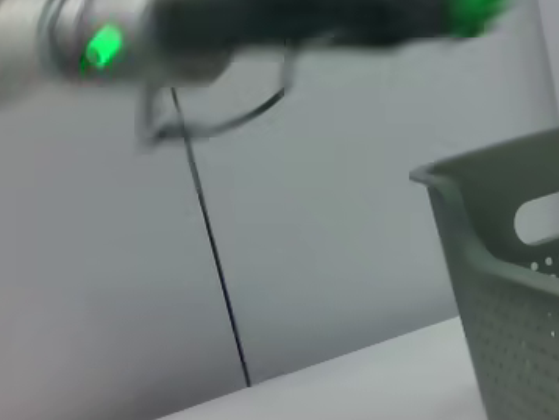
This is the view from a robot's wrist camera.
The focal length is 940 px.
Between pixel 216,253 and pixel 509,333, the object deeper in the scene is pixel 216,253.
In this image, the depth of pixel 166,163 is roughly 86.3 cm.
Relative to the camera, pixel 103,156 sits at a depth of 84.9 cm.
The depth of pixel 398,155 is 90.9 cm.
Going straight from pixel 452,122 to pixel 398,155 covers 6.2 cm.
